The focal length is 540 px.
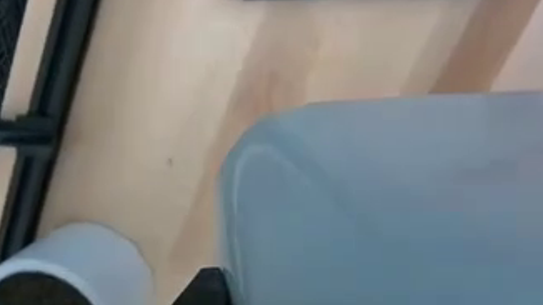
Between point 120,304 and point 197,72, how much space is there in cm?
14.5

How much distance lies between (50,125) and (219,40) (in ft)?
0.374

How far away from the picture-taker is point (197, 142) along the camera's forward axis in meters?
0.335

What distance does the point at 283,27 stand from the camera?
321mm

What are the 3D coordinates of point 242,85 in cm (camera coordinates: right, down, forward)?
(-1.9, -3.9, 32.7)

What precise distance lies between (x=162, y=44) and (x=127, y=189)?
0.310 ft

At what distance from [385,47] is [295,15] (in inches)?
2.07

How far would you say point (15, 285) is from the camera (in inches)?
11.08

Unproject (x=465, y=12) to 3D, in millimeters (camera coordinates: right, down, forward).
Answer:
(100, -73, 314)

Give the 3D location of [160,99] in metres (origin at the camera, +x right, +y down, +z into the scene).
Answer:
(-0.069, -0.033, 0.331)

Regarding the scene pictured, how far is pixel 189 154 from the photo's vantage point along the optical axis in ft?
1.104

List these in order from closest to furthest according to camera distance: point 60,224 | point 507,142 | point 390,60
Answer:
point 507,142
point 390,60
point 60,224

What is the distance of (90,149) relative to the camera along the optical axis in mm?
339

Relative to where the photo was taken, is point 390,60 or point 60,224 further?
point 60,224

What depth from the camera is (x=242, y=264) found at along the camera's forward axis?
93 mm

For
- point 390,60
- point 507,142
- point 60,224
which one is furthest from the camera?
point 60,224

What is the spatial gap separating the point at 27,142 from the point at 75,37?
0.070 meters

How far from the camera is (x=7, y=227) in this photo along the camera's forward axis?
33.7 centimetres

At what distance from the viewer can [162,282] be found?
0.353 metres

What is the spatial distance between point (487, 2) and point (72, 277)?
26.5 cm

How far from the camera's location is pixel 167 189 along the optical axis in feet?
1.119

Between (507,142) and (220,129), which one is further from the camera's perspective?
(220,129)
